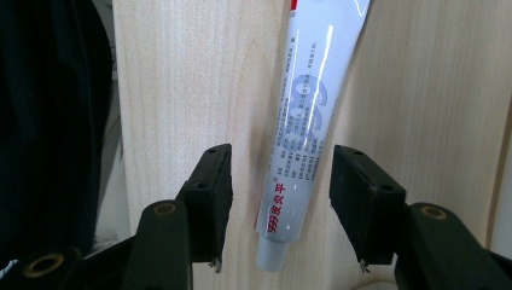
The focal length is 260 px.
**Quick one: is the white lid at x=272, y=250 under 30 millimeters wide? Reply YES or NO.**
YES

